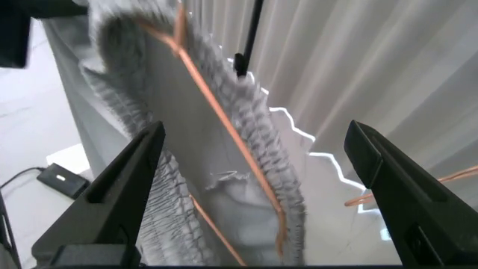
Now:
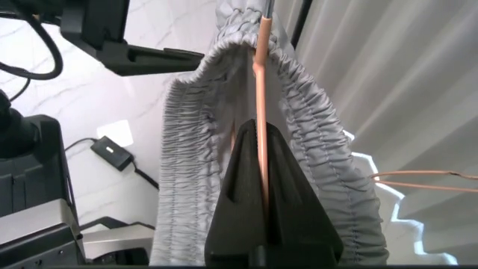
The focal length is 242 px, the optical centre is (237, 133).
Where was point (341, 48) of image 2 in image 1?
[293, 55]
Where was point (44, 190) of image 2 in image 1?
out of view
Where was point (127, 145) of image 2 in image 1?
[82, 171]
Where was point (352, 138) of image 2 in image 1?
[313, 139]
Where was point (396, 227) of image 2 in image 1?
[362, 218]
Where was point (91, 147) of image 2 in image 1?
[37, 177]
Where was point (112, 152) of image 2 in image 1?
[64, 180]
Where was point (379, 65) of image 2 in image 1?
[329, 68]
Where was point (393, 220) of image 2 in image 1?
[359, 211]
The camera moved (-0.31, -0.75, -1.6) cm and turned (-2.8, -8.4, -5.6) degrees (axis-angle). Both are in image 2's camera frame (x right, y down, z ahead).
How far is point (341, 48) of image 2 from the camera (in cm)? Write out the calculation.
Match in image 1: (293, 55)
Lens distortion: small
Corrected for the turn = (293, 55) rotated by (2.8, 8.4, 5.6) degrees = (342, 46)
Disparity in y = 46 - 48 = -2 px, too small to triangulate
Depth: about 124.3 cm
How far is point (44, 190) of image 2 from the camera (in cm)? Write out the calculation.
Match in image 1: out of view, so can't triangulate
Depth: about 45.9 cm
